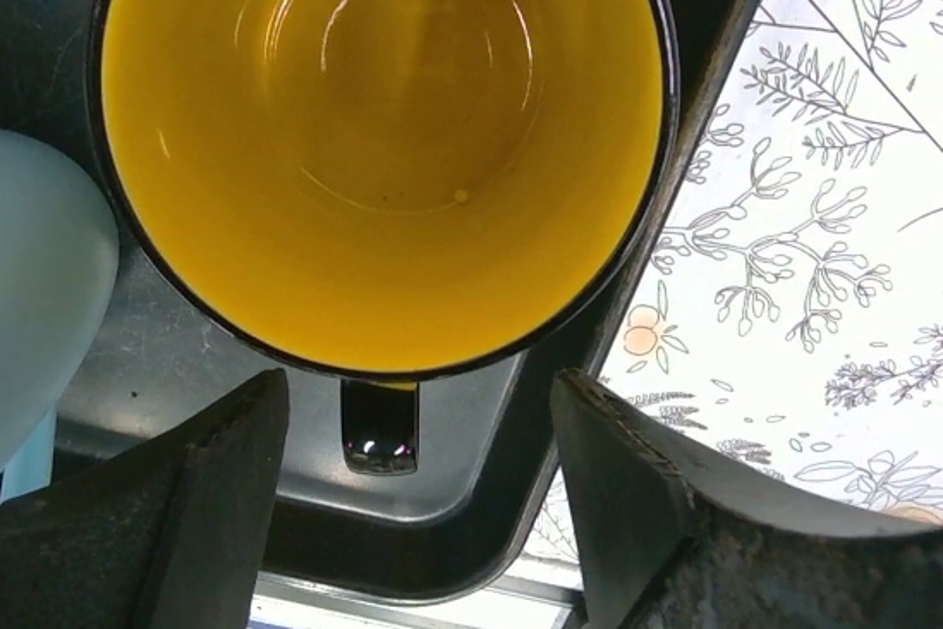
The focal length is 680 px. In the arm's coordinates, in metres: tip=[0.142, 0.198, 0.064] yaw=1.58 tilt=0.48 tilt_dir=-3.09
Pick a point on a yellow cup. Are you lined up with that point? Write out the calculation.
Yellow cup: pixel (383, 107)
Going straight down, the gripper lands at: (420, 387)
Offset right in the image ≈ -0.010 m
Offset up in the image ≈ 0.055 m
Image right, in the arm's axes = (cos(yaw), sin(yaw)) = (cos(1.58), sin(1.58)) = (-0.009, 1.000)
Image up, in the arm's axes = (-sin(yaw), cos(yaw)) = (-1.000, -0.009)
Move = offset right × image right + offset up × image up = -0.010 × (-0.009, 1.000) + 0.055 × (-1.000, -0.009) = (-0.055, -0.010) m
Goal = tip + move = (0.142, 0.198) + (-0.055, -0.010) = (0.087, 0.188) m
Distance to move = √((-0.055)² + (-0.010)²) = 0.056 m
Lined up (within 0.02 m)? 0.056 ≥ 0.02, so no
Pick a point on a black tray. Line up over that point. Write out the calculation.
Black tray: pixel (452, 545)
Going straight down, the gripper lands at: (420, 387)
Offset right in the image ≈ 0.009 m
Offset up in the image ≈ -0.090 m
Image right, in the arm's axes = (cos(yaw), sin(yaw)) = (cos(1.58), sin(1.58)) = (-0.009, 1.000)
Image up, in the arm's axes = (-sin(yaw), cos(yaw)) = (-1.000, -0.009)
Move = offset right × image right + offset up × image up = 0.009 × (-0.009, 1.000) + (-0.090) × (-1.000, -0.009) = (0.090, 0.010) m
Goal = tip + move = (0.142, 0.198) + (0.090, 0.010) = (0.232, 0.208) m
Distance to move = √(0.090² + 0.010²) = 0.091 m
Already lined up (within 0.02 m)? 0.091 ≥ 0.02, so no
